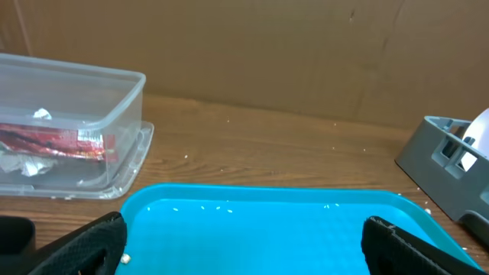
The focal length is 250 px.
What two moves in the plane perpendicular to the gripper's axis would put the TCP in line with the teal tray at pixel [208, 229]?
left by 43 mm, then down by 151 mm

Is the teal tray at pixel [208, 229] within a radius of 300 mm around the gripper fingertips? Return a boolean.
true

